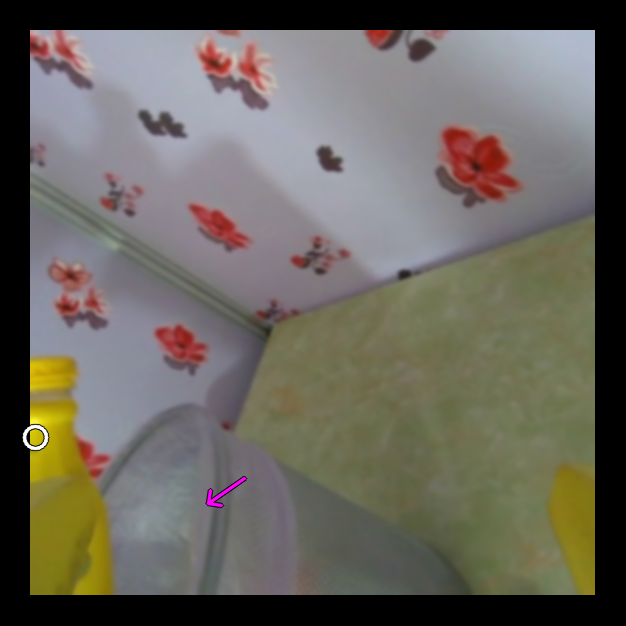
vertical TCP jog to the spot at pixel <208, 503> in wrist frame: 11.8cm down.
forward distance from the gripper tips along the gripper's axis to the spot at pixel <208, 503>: 10.6cm.
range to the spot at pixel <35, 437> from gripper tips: 22.6cm.
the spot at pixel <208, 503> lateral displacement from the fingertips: 5.6cm left.
